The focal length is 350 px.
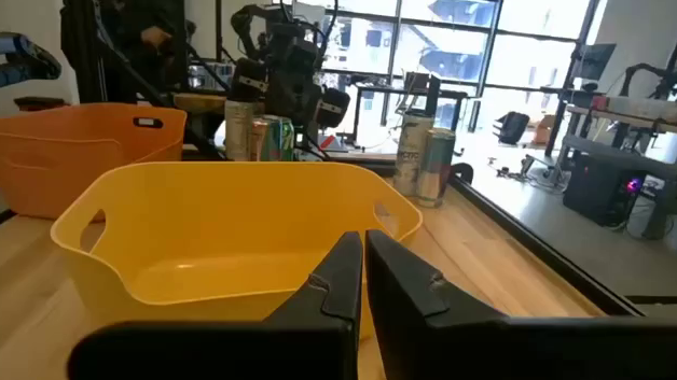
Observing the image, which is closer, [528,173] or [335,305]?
[335,305]

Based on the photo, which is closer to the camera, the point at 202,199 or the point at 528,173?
the point at 202,199

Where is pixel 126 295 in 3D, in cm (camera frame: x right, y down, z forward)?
(-14.0, 7.0, 22.8)

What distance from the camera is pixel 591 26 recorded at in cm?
336.3

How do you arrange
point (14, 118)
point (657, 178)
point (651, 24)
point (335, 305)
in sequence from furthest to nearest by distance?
point (651, 24), point (657, 178), point (14, 118), point (335, 305)

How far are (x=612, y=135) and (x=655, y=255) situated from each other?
1125 mm

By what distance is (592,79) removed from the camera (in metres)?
3.351

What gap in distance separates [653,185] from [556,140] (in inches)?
42.07

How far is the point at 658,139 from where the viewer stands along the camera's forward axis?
2.714 m

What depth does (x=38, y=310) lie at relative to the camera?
0.319 metres

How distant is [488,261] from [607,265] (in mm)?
2259

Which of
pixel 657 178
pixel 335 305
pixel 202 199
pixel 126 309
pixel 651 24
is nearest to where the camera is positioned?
pixel 335 305

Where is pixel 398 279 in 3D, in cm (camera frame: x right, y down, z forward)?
(1.2, 1.9, 7.3)

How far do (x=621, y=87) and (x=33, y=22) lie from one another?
4.733 metres

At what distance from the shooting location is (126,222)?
0.342m

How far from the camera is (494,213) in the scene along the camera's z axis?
2.039ft

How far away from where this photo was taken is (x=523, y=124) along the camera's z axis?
368.5cm

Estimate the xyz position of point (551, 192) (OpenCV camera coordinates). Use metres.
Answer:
(2.033, 0.021, 3.334)

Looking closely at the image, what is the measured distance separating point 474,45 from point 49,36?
370.4 cm

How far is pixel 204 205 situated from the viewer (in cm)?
38.8

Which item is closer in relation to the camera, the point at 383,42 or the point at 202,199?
the point at 202,199

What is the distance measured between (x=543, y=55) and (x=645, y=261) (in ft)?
7.707

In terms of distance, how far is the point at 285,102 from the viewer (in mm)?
531
